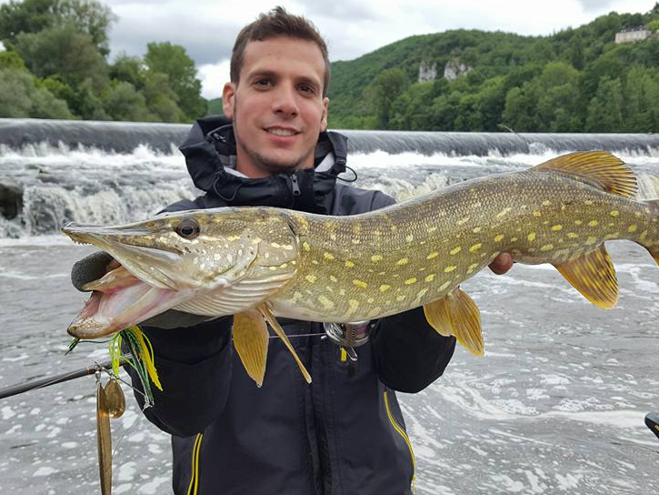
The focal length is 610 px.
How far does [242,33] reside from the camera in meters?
2.64

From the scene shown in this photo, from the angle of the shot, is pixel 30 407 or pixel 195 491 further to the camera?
pixel 30 407

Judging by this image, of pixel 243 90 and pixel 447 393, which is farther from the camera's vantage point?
pixel 447 393

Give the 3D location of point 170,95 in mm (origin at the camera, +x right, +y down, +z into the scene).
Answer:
(-14496, -13862, 55224)

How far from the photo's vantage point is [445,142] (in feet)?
82.3

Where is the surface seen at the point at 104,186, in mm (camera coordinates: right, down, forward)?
(-4957, -1354, 13322)

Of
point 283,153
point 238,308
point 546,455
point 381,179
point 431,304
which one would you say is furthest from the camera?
point 381,179

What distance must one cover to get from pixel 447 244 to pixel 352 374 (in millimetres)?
546

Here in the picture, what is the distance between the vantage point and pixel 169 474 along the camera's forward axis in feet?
11.8

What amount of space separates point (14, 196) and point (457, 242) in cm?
1221

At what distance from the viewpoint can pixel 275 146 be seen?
8.06ft

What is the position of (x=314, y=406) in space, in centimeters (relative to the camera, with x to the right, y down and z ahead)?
(-5, 53, 203)

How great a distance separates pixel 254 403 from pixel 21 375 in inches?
139

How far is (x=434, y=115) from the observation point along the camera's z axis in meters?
80.3

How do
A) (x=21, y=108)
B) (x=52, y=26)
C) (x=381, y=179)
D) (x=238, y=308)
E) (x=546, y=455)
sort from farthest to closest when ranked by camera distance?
1. (x=52, y=26)
2. (x=21, y=108)
3. (x=381, y=179)
4. (x=546, y=455)
5. (x=238, y=308)

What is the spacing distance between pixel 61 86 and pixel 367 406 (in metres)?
41.5

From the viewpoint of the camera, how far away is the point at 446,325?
2021 millimetres

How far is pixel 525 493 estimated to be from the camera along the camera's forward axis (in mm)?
3429

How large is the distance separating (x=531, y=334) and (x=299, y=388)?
4702mm

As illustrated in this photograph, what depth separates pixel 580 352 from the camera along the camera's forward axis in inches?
222

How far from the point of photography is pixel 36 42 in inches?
1786

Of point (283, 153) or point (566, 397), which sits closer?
point (283, 153)

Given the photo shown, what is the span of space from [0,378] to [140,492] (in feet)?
6.56
